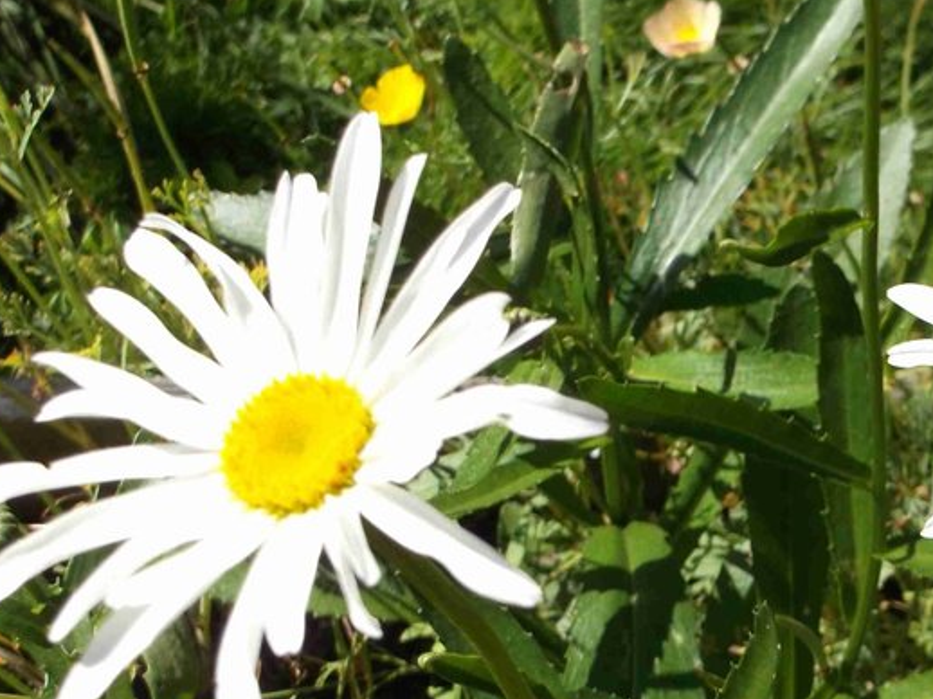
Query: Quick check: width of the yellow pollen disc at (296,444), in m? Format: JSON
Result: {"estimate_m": 0.021}
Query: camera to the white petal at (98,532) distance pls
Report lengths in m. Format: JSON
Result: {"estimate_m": 0.318}
